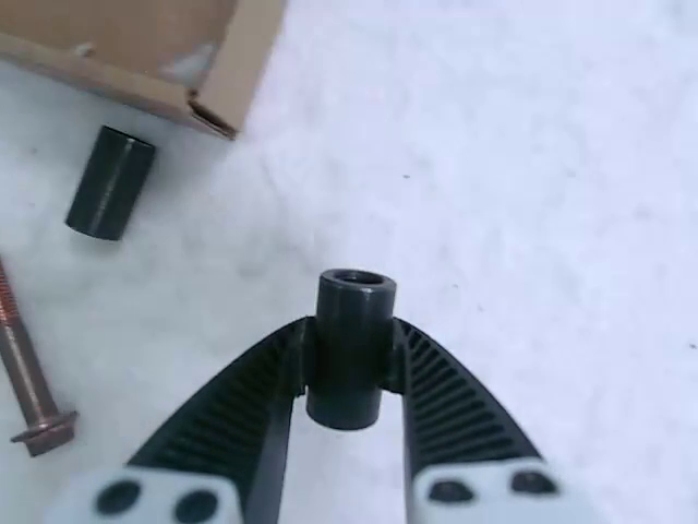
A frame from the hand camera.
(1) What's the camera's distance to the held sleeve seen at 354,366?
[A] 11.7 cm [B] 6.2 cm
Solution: A
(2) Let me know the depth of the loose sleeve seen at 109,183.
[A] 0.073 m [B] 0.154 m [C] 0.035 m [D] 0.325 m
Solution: B
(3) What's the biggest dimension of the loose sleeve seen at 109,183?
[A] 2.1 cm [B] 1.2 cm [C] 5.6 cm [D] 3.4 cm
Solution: D
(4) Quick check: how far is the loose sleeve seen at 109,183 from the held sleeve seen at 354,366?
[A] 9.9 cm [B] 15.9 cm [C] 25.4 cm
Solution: A
